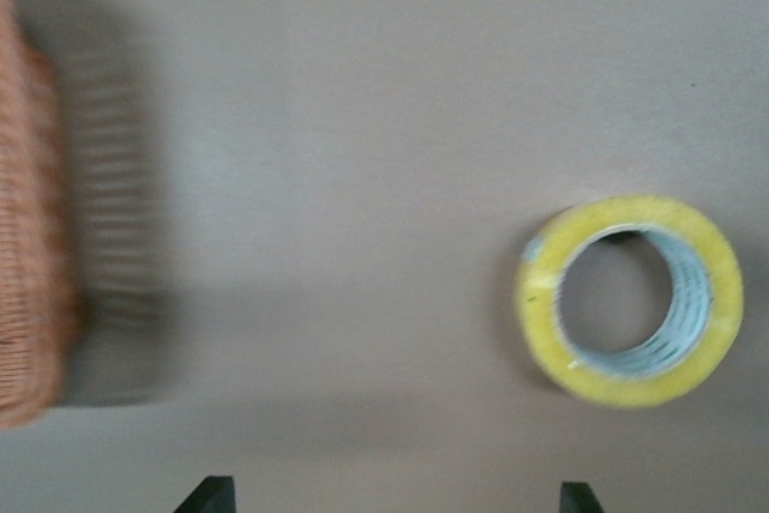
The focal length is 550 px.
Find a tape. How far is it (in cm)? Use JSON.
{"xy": [658, 371], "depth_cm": 28.5}
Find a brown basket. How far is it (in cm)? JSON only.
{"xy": [24, 302], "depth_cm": 28.0}
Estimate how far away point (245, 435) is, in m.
0.35
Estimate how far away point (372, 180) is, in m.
0.33
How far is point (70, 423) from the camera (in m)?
0.36
